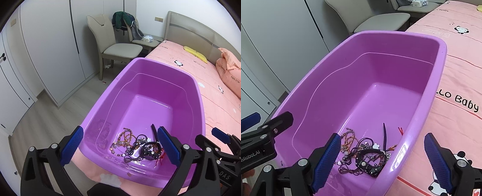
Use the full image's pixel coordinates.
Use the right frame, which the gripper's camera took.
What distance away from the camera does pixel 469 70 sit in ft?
1.18

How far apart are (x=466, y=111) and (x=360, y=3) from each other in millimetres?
1152

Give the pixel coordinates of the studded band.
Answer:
[369,164]

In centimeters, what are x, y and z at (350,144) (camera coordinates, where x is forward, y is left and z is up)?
(34.0, 3.3, -12.1)

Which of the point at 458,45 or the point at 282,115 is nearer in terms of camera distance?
the point at 282,115

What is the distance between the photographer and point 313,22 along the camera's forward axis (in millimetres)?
933

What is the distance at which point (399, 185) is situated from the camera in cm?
23.7

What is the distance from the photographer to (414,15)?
1.02 metres

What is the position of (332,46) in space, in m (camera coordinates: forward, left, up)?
(1.169, 0.281, 0.481)

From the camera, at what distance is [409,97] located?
0.37 metres

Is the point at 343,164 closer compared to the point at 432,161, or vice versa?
the point at 432,161

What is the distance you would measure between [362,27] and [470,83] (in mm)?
870

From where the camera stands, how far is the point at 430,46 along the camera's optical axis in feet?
0.80

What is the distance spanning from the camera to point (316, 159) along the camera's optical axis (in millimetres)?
83

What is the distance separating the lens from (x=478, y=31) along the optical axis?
0.50 metres

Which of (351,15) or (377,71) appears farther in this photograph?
(351,15)

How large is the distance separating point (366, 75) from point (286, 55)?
841 millimetres

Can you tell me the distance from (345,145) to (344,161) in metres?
0.04
